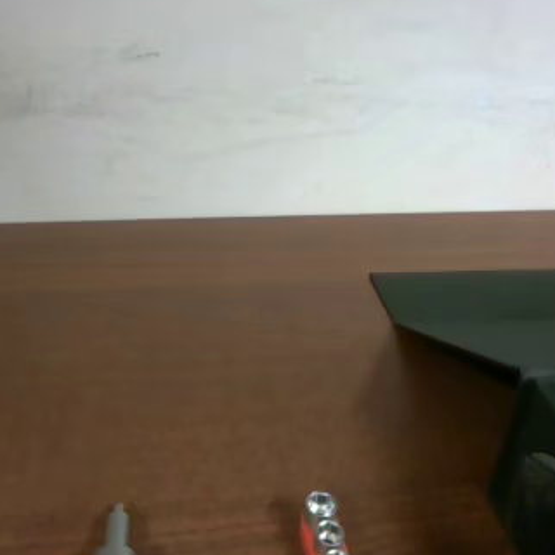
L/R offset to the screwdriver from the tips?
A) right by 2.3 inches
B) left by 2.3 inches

B)

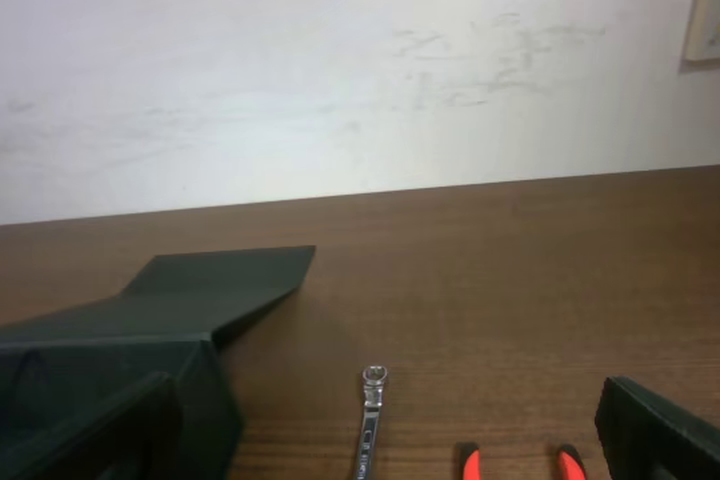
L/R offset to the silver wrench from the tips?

left by 0.4 inches

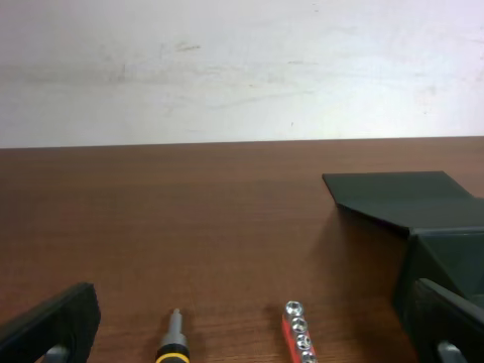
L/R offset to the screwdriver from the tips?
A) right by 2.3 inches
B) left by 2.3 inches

B)

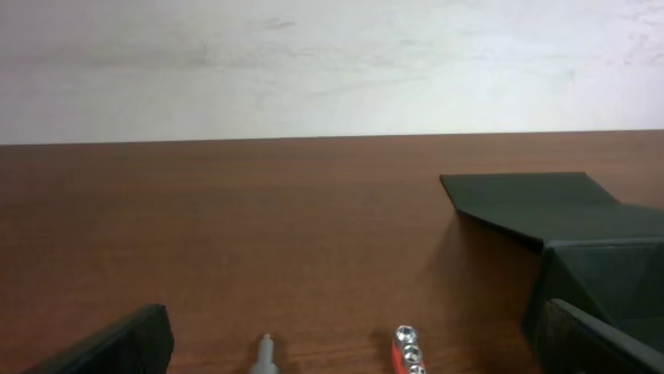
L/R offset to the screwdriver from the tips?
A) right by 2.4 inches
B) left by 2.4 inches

B)

